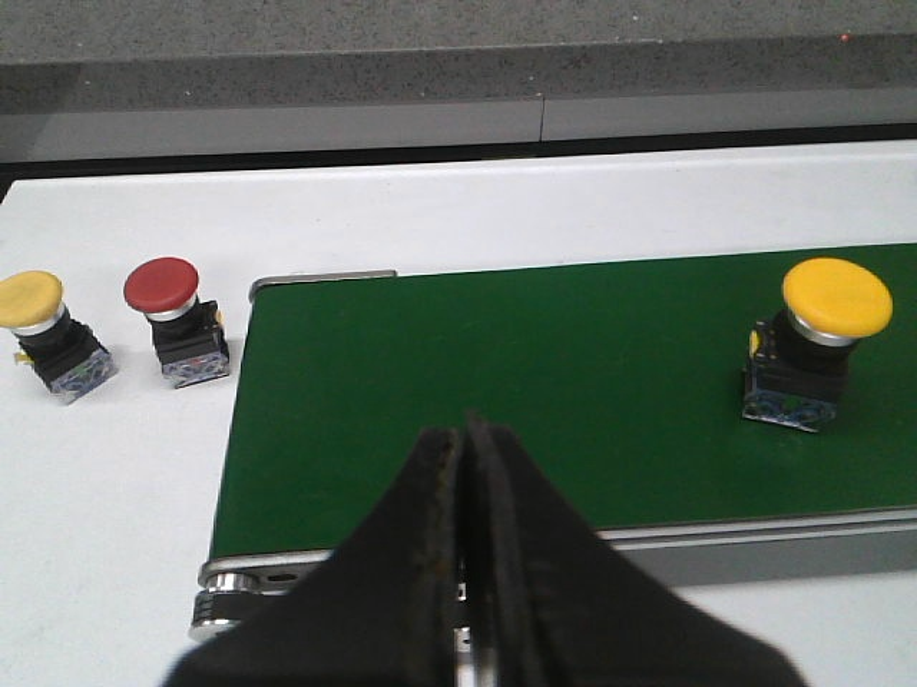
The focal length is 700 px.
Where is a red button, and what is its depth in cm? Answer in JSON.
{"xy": [161, 285], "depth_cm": 37.4}
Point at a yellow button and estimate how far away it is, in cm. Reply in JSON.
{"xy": [833, 294], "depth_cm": 28.8}
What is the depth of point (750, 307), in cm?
36.0
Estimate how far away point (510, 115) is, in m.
0.531
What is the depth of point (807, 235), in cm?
49.1
